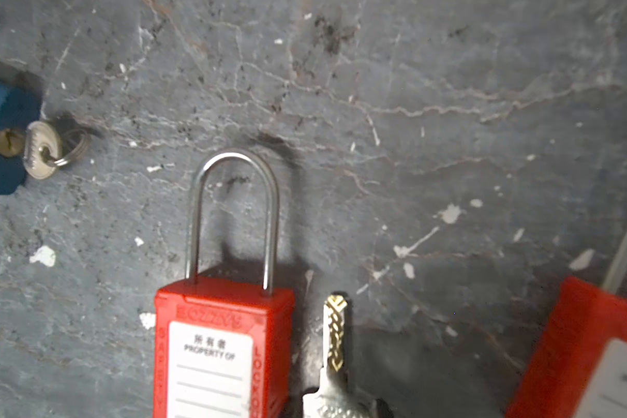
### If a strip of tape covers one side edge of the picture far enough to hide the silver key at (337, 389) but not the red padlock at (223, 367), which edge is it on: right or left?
Right.

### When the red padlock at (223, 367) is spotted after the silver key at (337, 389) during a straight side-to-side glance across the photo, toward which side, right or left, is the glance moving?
Left.

